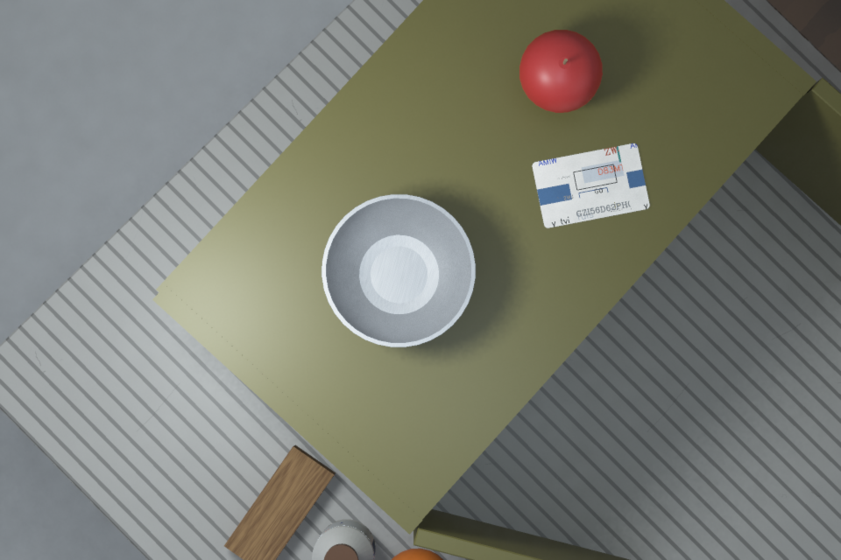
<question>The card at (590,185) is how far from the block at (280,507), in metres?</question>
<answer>~0.44m</answer>
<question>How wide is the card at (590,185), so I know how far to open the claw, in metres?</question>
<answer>~0.05m</answer>
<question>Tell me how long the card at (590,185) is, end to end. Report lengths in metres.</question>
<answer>~0.09m</answer>
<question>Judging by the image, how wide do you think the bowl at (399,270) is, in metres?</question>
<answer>~0.12m</answer>
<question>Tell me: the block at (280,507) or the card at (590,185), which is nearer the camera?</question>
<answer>The card</answer>
